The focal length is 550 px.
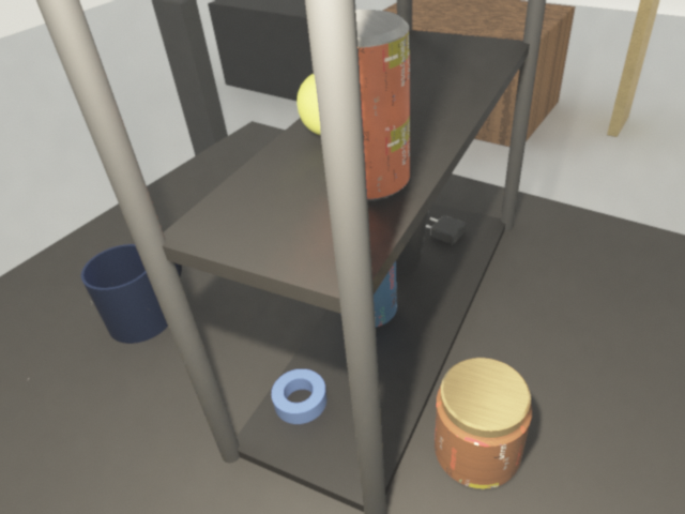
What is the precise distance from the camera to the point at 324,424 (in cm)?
58.0

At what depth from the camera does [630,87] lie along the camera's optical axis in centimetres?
237.3

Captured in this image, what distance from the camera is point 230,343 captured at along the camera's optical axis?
698 mm

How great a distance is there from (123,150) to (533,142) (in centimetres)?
245.6

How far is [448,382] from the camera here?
0.503 meters

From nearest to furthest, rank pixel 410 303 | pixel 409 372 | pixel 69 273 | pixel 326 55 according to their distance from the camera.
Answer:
pixel 326 55
pixel 409 372
pixel 410 303
pixel 69 273

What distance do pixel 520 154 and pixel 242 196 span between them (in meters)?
0.452

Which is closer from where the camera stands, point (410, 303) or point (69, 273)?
point (410, 303)

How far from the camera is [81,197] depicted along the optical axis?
2.462 metres

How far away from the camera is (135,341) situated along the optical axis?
70.9 centimetres

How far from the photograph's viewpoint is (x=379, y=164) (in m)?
0.397

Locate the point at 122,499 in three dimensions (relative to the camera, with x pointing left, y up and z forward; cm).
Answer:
(21.4, -23.7, 55.1)

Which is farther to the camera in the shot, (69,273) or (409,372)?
(69,273)

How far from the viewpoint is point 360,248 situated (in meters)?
0.298

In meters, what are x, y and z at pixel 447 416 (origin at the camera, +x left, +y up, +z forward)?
(-0.094, -0.141, 0.488)

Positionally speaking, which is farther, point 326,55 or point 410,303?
point 410,303

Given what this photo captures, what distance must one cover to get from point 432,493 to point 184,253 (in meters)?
0.330

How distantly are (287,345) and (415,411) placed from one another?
7.37 inches

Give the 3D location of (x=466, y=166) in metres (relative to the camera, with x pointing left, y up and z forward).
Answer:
(-0.545, 0.398, 2.419)

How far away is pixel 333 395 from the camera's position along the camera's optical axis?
0.607 meters

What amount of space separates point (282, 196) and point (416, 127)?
15.3 cm

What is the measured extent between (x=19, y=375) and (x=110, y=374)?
11.3 centimetres

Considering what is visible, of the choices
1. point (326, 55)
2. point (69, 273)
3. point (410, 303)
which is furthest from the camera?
point (69, 273)
